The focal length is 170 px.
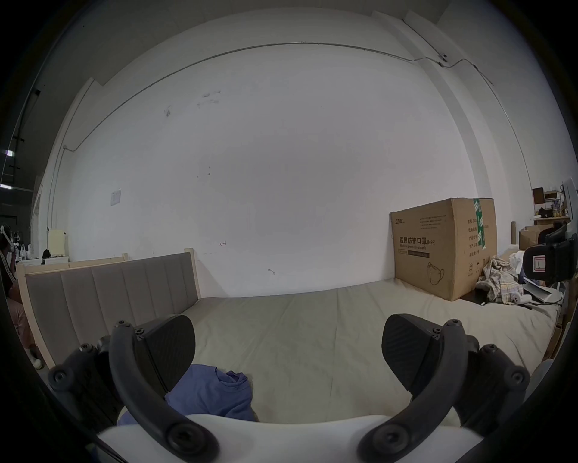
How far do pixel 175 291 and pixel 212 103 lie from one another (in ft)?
5.330

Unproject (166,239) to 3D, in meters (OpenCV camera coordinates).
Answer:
(-1.033, 0.065, 1.191)

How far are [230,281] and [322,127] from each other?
4.501ft

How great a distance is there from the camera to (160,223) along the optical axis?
3.925 ft

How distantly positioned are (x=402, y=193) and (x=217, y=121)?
164.9cm

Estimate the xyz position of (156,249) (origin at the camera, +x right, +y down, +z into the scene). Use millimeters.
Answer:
(-1160, 149, 1191)

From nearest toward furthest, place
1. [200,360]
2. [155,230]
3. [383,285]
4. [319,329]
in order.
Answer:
[200,360]
[319,329]
[383,285]
[155,230]

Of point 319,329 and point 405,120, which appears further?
point 405,120

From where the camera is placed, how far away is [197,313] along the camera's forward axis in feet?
2.781

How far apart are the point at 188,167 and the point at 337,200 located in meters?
1.219

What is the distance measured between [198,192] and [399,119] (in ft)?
6.109

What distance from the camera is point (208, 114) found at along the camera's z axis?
3.974ft

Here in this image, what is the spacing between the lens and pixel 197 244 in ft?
3.885

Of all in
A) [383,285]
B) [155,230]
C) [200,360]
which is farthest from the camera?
[155,230]

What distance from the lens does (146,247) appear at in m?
1.192

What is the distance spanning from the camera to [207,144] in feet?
3.946

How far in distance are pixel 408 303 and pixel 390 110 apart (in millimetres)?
1598

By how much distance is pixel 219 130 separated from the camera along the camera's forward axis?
47.31 inches

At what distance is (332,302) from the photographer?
2.891 feet

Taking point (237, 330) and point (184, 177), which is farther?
point (184, 177)

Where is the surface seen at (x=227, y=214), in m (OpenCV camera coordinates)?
(-0.451, -0.129, 1.183)

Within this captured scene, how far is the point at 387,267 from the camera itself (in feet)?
3.728

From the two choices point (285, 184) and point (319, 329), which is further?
point (285, 184)
